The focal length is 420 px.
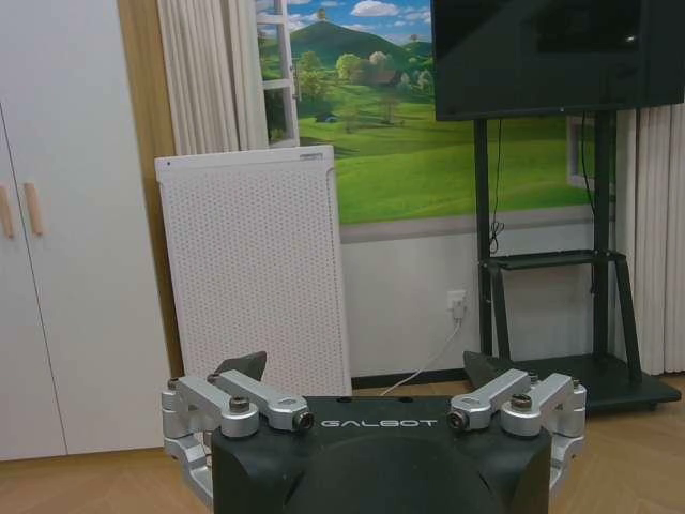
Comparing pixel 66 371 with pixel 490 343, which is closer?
pixel 66 371

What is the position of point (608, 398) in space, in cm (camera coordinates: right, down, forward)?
(98.0, 49.9, 155.8)

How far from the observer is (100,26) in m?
1.242

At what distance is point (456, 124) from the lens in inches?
70.06

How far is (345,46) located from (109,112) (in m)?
0.955

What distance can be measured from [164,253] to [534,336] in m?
1.628

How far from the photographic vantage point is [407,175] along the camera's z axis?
5.983ft

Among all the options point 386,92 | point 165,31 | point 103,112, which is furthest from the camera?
point 386,92

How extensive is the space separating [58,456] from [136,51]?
148.8cm

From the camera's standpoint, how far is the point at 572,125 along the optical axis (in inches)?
70.91

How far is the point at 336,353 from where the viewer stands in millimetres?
1400

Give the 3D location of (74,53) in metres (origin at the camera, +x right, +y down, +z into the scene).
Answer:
(-0.808, -0.633, 1.252)

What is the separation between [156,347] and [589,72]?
1.824 m

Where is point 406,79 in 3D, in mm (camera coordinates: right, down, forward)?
(257, -770, 1758)

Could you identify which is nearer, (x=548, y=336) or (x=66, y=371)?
(x=66, y=371)

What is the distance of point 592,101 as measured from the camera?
5.124ft

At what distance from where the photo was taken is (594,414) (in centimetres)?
161.9

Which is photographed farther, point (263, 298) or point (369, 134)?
point (369, 134)

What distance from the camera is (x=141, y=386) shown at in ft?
4.695

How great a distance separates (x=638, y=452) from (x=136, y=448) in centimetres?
170.8

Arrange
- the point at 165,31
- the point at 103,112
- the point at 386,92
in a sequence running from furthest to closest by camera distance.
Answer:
the point at 386,92 → the point at 165,31 → the point at 103,112

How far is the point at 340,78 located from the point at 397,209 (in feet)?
1.951

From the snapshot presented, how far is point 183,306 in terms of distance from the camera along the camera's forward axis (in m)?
1.360
